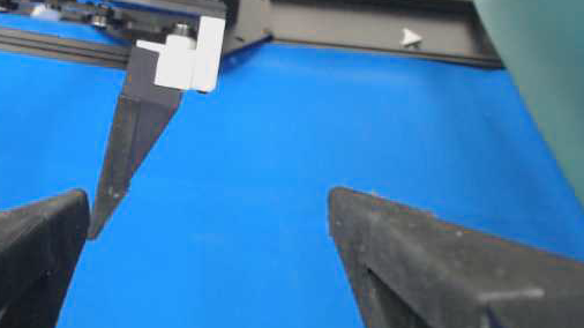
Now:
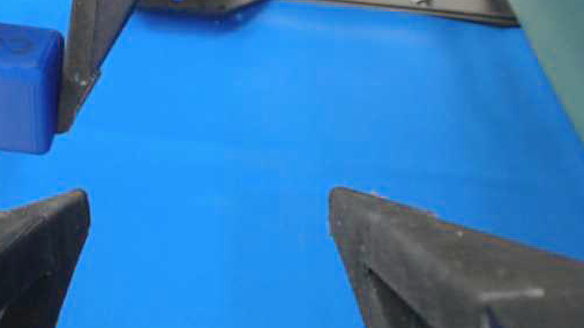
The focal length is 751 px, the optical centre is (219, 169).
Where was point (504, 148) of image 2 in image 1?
[492, 186]
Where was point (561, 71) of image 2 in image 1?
[546, 111]
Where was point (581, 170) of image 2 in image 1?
[567, 207]
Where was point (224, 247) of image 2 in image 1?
[219, 284]
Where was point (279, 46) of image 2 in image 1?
[272, 89]
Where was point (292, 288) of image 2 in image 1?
[286, 323]
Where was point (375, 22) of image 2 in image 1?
[365, 65]
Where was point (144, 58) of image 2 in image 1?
hidden
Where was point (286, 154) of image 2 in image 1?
[279, 193]
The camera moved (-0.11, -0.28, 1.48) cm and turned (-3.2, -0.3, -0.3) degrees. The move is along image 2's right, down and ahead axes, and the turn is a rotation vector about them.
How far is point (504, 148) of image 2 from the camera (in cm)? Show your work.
Same point in image 1: (492, 186)
Lens distortion: small
With the camera's turn undone = (492, 186) rotated by (3.2, 0.3, 0.3) degrees = (497, 145)
Disparity in x = 497 - 504 = -7 px, too small to triangulate
Depth by eye ≈ 62.4 cm
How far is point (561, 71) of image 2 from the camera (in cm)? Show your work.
Same point in image 1: (546, 111)
Lens distortion: small
With the camera's turn undone = (546, 111) rotated by (3.2, 0.3, 0.3) degrees = (553, 70)
Disparity in x = 553 - 561 = -8 px, too small to triangulate
Depth by eye ≈ 69.1 cm
